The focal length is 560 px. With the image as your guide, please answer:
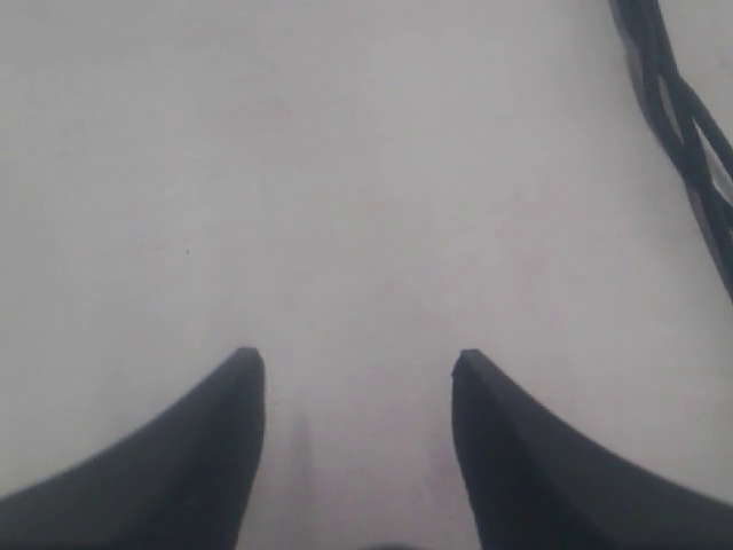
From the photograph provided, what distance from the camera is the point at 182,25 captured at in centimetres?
27.3

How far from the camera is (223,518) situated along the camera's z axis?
0.09 meters

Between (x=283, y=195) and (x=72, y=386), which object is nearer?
(x=72, y=386)

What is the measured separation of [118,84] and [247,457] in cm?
20.9

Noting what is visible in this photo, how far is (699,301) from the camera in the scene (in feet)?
0.78

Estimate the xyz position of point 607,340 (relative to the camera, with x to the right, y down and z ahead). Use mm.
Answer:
(98, 37, 228)

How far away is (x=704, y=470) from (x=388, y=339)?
0.13 m

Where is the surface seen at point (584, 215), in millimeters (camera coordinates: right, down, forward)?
(97, -15, 249)

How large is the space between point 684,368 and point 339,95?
0.19 metres

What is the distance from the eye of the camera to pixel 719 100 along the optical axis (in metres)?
0.28

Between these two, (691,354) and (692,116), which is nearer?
(691,354)

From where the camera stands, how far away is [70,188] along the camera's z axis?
0.776ft

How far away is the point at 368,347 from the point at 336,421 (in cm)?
3.0

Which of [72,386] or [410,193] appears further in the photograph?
[410,193]

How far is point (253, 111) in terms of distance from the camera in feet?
0.84

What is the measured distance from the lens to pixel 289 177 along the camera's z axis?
0.25 m

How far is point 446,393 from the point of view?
0.22 m
